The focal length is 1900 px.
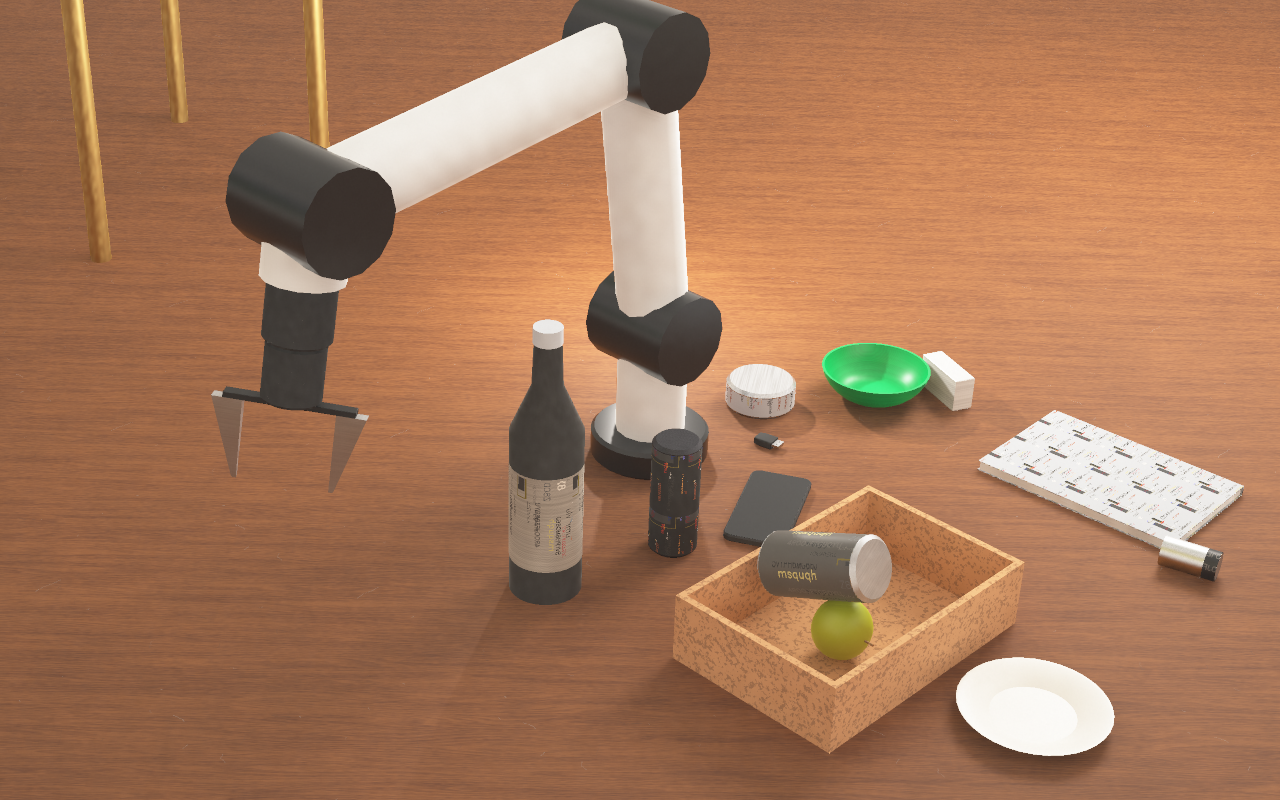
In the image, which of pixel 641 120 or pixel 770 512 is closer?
pixel 641 120

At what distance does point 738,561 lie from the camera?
6.209 feet

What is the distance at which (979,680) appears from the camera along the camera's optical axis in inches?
72.40

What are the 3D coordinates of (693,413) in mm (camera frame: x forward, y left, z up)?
(2233, -63, -16)

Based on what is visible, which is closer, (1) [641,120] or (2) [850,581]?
(2) [850,581]

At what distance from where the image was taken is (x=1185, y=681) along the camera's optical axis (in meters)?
1.868

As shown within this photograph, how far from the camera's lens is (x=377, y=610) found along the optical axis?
1.927 m

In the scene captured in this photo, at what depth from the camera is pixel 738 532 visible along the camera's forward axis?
2.061 m

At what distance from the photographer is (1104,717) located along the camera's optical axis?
70.60 inches

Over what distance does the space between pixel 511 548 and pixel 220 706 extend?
33.4 cm

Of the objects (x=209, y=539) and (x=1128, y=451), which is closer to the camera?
(x=209, y=539)

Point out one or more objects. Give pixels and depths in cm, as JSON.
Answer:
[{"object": "plug", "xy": [768, 441], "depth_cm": 223.2}, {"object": "can", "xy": [760, 391], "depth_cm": 228.6}]

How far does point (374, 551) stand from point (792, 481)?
0.482m

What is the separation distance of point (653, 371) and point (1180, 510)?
0.611 meters

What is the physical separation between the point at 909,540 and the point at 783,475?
0.215 meters

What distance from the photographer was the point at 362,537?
204.2 centimetres

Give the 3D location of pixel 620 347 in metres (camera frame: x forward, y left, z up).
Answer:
(2.118, 0.022, 0.059)

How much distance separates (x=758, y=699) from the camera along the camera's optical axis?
1.801 metres
